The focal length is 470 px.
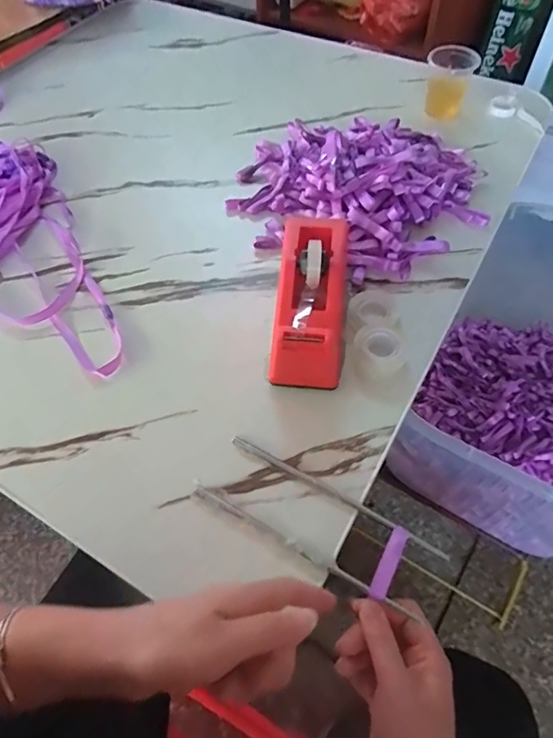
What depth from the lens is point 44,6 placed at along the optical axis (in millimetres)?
807

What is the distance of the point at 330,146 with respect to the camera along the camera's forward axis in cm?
52.5

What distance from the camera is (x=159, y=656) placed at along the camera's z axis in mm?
235

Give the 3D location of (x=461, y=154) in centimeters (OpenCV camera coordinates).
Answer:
(23.4, -27.0, 59.0)

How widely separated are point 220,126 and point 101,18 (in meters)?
0.401

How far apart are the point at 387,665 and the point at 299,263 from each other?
306 millimetres

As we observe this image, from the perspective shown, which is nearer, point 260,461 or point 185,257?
point 260,461

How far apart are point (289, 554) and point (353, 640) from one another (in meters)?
0.068

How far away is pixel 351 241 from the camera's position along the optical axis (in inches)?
19.48

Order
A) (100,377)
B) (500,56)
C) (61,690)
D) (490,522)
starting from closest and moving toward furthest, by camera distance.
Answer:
(61,690)
(100,377)
(490,522)
(500,56)

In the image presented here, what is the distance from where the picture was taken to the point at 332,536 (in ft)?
1.132

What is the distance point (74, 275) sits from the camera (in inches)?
19.72

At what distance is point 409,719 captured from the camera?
0.284 meters

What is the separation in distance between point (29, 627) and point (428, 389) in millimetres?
673

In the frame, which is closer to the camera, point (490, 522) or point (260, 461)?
point (260, 461)

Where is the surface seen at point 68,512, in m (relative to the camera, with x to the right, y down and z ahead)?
(-0.172, 0.119, 0.388)

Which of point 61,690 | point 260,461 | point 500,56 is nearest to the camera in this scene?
point 61,690

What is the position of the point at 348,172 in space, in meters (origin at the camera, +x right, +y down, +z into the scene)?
(0.081, -0.218, 0.520)

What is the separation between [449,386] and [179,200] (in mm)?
522

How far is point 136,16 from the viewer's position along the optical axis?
0.868m

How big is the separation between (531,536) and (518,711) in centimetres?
26.8

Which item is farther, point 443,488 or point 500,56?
point 500,56

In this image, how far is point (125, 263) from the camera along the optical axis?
0.512m
